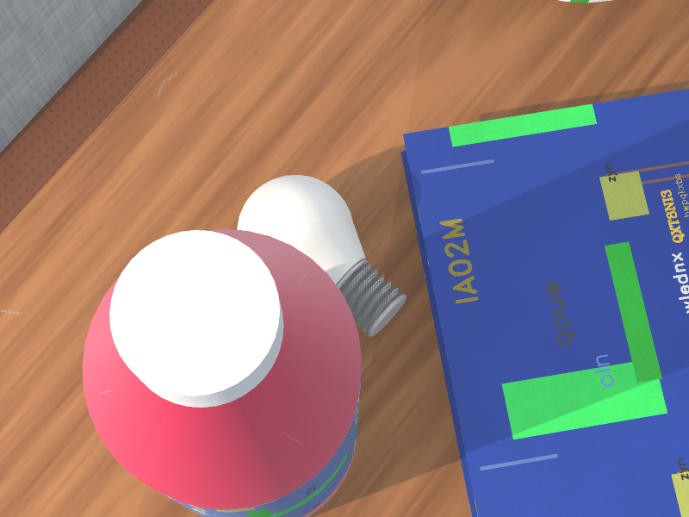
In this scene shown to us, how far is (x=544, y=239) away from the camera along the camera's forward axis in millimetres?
359

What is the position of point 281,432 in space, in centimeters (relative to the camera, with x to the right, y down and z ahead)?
(-1.3, 3.4, 23.6)

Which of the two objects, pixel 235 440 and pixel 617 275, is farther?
pixel 617 275

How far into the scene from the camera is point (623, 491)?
0.339 m

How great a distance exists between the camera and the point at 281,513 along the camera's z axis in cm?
29.8

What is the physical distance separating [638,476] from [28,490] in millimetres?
180

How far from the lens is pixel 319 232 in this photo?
0.342 meters

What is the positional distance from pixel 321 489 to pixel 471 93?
0.150 m

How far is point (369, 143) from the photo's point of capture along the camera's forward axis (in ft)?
1.263

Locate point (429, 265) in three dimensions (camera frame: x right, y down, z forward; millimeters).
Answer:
(26, 2, 357)

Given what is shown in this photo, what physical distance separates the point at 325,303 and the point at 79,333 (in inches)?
5.65

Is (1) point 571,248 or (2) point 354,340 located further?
(1) point 571,248

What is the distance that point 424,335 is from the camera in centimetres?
36.8

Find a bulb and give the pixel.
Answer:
[325, 240]

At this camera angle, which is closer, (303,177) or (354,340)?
(354,340)

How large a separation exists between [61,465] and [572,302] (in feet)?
0.528

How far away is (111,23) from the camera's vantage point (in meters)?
1.080

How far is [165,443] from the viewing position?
0.768 ft
